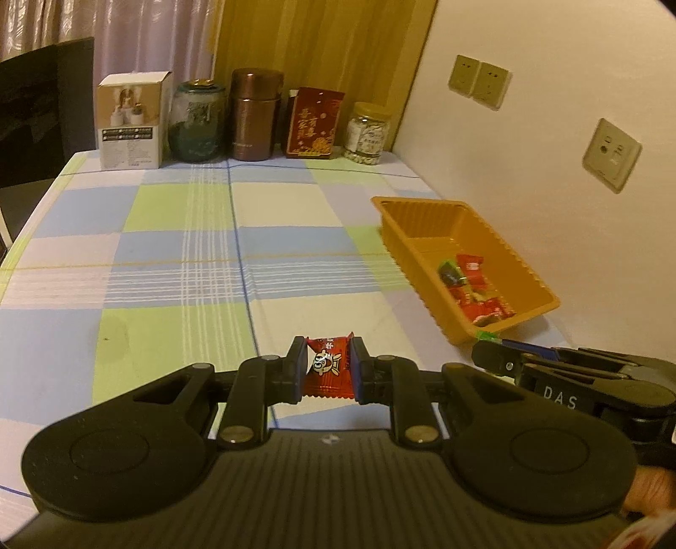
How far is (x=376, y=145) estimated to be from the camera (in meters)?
0.70

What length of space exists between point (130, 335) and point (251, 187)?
14.02 inches

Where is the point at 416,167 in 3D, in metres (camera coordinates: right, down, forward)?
(0.225, -0.260, 0.764)

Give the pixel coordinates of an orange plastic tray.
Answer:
[520, 254]

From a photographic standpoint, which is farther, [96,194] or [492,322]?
[96,194]

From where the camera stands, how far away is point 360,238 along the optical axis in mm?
499

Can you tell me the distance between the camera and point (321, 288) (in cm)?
39.7

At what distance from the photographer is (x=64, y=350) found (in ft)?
0.78

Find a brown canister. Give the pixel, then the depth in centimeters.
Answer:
(254, 114), 57.3 centimeters

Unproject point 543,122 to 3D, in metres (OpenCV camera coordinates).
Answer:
(0.372, -0.252, 0.410)

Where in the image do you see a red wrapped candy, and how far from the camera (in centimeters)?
[328, 374], 13.6 centimeters

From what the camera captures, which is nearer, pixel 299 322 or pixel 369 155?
pixel 299 322

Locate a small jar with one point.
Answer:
(366, 133)

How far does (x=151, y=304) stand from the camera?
317mm

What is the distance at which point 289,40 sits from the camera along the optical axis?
562 millimetres

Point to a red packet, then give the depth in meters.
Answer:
(313, 123), 0.631 meters

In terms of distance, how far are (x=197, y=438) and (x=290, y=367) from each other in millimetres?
51

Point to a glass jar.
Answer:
[197, 123]

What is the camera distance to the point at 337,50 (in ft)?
2.00

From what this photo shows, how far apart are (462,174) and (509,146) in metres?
0.14

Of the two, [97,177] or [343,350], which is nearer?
[343,350]

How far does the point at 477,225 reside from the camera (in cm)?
50.9

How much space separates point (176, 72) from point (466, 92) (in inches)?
48.71
